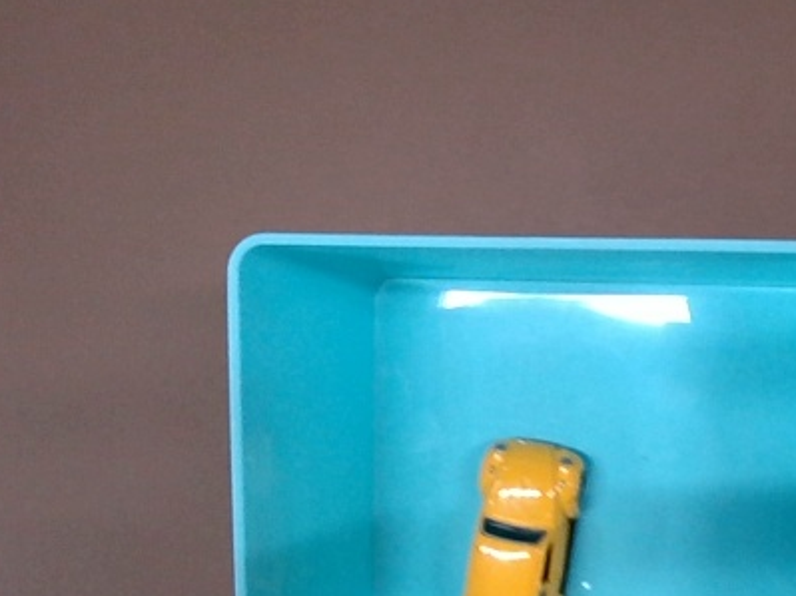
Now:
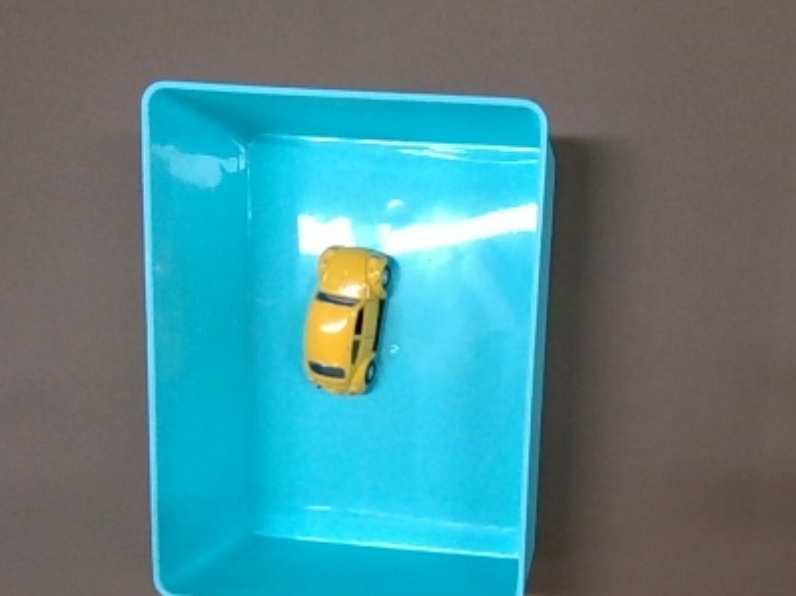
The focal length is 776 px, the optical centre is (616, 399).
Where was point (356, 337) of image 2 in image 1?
[542, 588]
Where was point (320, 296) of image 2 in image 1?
[488, 525]
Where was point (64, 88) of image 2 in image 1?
[126, 224]
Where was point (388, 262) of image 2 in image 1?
[583, 464]
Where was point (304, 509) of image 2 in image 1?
out of view
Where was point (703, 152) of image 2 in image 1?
out of view
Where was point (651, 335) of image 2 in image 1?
out of view
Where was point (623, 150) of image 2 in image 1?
out of view
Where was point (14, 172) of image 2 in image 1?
[61, 340]
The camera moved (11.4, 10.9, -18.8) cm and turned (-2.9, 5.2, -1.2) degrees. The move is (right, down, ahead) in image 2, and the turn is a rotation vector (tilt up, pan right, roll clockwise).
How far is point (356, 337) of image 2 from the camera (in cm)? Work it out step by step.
Match in image 1: (542, 588)
Lens distortion: small
Corrected for the turn = (542, 588) rotated by (2.9, -5.2, 1.2) degrees = (468, 547)
Shift in y = 547 − 337 = 210 px
Pixels from centre = 547 − 399 = 148 px
Depth = (focal length × move down − pixels from centre × move ahead) / shift = (776 × 10.9 − 148 × (-18.8)) / 210 = (8458.4 − (-2782.4)) / 210 = 11240.8 / 210 = 53.5 cm
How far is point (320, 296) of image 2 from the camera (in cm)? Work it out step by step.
Match in image 1: (488, 525)
Lens distortion: small
Corrected for the turn = (488, 525) rotated by (2.9, -5.2, 1.2) degrees = (413, 484)
Shift in y = 484 − 296 = 188 px
Pixels from centre = 484 − 399 = 85 px
Depth = (focal length × move down − pixels from centre × move ahead) / shift = (776 × 10.9 − 85 × (-18.8)) / 188 = (8458.4 − (-1598)) / 188 = 10056.4 / 188 = 53.5 cm
